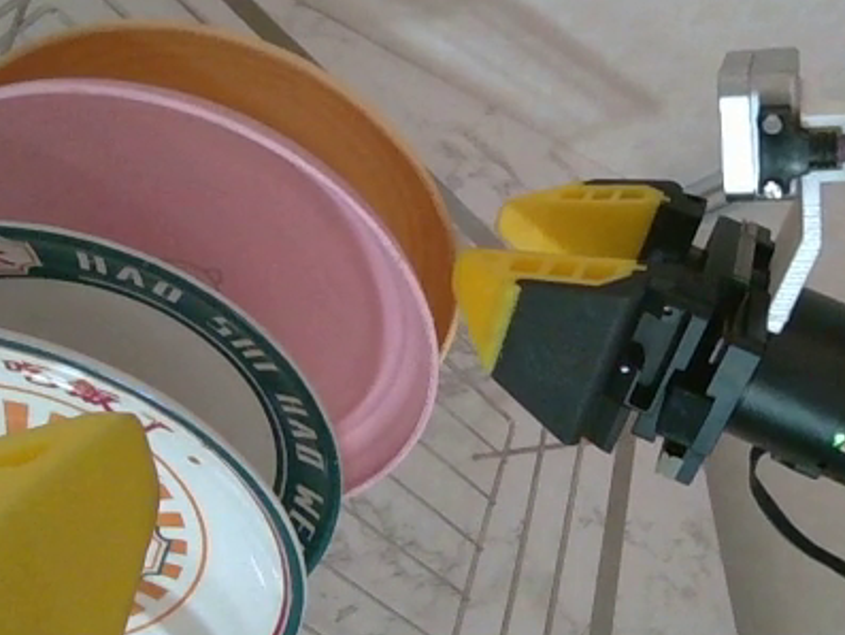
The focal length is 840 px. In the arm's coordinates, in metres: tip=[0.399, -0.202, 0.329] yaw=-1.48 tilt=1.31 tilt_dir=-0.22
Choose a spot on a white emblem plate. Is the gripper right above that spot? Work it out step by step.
White emblem plate: at (230, 595)
Where the gripper would land: left of the picture
Offset right in the picture ≈ 0.077 m
Offset up in the picture ≈ 0.022 m
Picture right, in the arm's axes = (cos(yaw), sin(yaw)) = (cos(-1.48), sin(-1.48)) = (0.091, -0.996)
Picture up, in the arm's axes = (-sin(yaw), cos(yaw)) = (0.996, 0.091)
Move = offset right × picture right + offset up × picture up = 0.077 × (0.091, -0.996) + 0.022 × (0.996, 0.091) = (0.029, -0.075) m
Goal = tip + move = (0.399, -0.202) + (0.029, -0.075) = (0.428, -0.277) m
Distance to move = √(0.029² + (-0.075)²) = 0.080 m
Lined up (within 0.02 m)? 0.080 ≥ 0.02, so no
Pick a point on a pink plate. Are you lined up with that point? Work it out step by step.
Pink plate: at (160, 229)
Where the gripper would land: left of the picture
Offset right in the picture ≈ 0.020 m
Offset up in the picture ≈ 0.125 m
Picture right, in the arm's axes = (cos(yaw), sin(yaw)) = (cos(-1.48), sin(-1.48)) = (0.091, -0.996)
Picture up, in the arm's axes = (-sin(yaw), cos(yaw)) = (0.996, 0.091)
Move = offset right × picture right + offset up × picture up = 0.020 × (0.091, -0.996) + 0.125 × (0.996, 0.091) = (0.126, -0.009) m
Goal = tip + move = (0.399, -0.202) + (0.126, -0.009) = (0.525, -0.211) m
Distance to move = √(0.126² + (-0.009)²) = 0.126 m
Lined up (within 0.02 m)? 0.126 ≥ 0.02, so no
